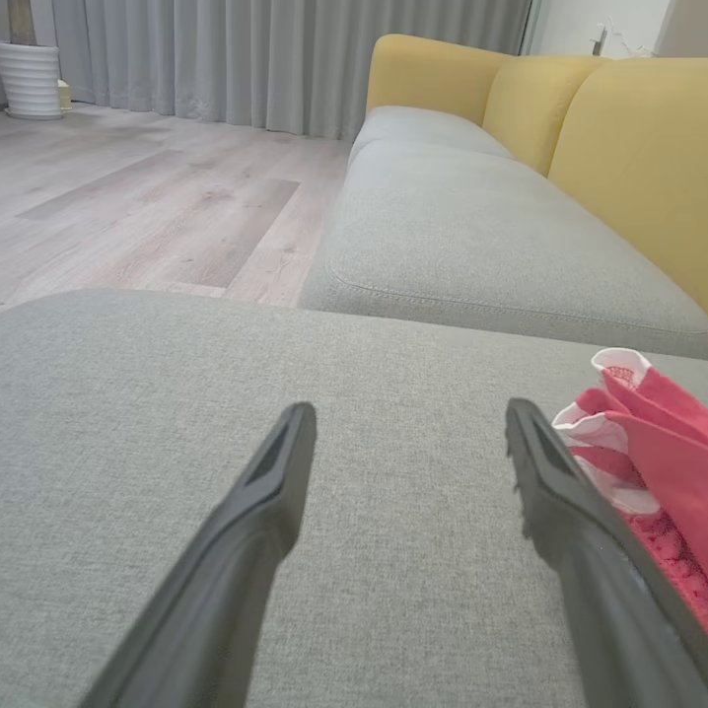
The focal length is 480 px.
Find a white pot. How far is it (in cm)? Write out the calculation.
Position in the image: (28, 65)
Endpoints: (2, 81), (58, 77)
Size in pixels = √((58 − 2)² + (81 − 77)²) = 56 px
True size ≈ 28.0 cm
Distance = focal length × true size / size in pixels = 480 × 28.0 / 56 = 240.0 cm
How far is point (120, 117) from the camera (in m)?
3.00
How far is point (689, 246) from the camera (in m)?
0.78
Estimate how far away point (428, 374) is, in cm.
34.4
